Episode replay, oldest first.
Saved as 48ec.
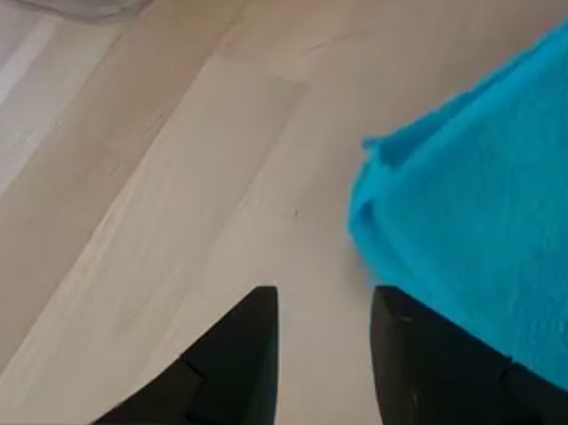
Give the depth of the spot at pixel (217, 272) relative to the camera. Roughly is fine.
approximately 21 cm
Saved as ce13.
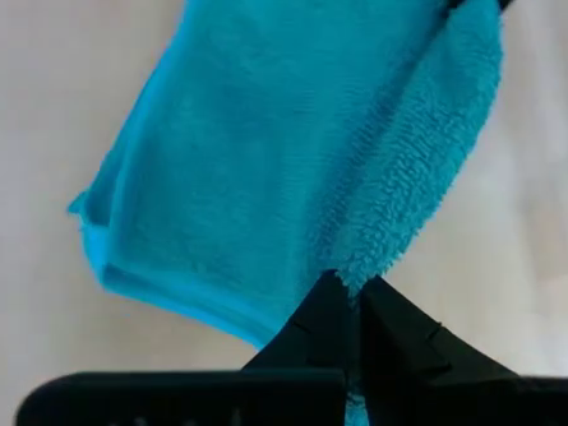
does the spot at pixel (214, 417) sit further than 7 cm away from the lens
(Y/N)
N
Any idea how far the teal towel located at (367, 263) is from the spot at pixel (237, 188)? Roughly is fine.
approximately 8 cm
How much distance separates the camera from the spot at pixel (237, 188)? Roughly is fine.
approximately 17 cm
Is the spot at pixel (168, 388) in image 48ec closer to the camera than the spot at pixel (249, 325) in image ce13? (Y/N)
Y
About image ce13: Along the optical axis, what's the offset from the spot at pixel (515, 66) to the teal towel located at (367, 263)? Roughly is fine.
approximately -11 cm
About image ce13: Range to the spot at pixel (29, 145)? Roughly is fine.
approximately 16 cm
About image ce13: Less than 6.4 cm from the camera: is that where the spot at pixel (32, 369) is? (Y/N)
N
